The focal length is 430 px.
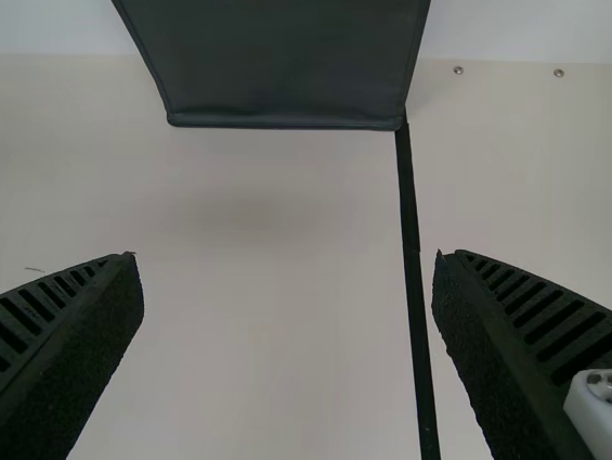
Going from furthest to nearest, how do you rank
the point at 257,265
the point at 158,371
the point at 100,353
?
the point at 257,265
the point at 158,371
the point at 100,353

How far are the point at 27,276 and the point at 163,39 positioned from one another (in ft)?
0.94

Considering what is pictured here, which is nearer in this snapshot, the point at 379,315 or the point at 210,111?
the point at 379,315

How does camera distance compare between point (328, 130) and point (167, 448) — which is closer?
point (167, 448)

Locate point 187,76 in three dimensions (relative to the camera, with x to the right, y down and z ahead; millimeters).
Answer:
(-131, -170, 477)

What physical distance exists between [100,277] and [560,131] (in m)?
0.59

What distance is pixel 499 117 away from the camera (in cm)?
54.2

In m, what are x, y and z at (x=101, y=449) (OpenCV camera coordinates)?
(-0.185, 0.199, 0.384)

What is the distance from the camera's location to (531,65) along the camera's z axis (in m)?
0.58

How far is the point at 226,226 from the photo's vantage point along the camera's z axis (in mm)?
480

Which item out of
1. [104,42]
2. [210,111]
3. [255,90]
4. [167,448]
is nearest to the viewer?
[167,448]

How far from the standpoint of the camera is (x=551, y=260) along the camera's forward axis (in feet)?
1.50

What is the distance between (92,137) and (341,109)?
0.31m

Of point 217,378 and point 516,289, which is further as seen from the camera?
point 217,378

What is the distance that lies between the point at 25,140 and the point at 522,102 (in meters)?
0.64

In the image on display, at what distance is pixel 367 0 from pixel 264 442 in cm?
41.3

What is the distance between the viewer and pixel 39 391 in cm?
7.2

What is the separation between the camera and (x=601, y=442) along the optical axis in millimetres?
55

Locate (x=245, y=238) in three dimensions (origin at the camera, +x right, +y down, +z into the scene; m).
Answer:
(-0.067, 0.009, 0.474)

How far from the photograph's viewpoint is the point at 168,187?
504mm

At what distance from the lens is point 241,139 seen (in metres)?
0.53

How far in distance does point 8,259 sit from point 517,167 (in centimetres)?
59.2

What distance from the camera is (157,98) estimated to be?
56.3 centimetres
